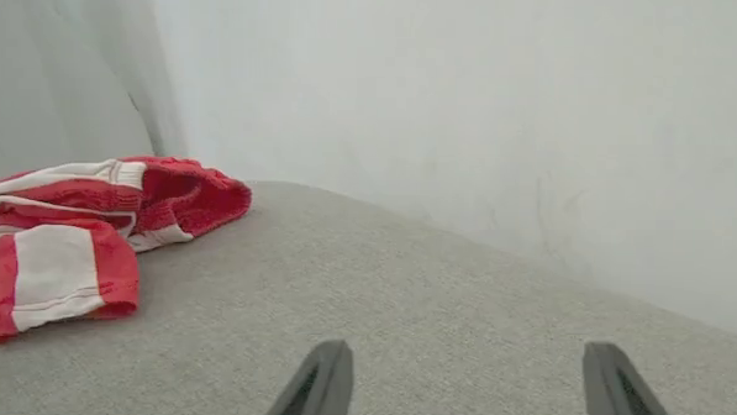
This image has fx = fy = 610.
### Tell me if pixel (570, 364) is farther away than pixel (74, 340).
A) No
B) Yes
A

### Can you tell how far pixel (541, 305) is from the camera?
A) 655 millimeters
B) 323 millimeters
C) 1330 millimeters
B

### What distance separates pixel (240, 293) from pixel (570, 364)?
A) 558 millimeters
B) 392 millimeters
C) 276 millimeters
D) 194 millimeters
D

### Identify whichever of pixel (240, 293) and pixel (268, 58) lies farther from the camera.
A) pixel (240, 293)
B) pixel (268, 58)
B

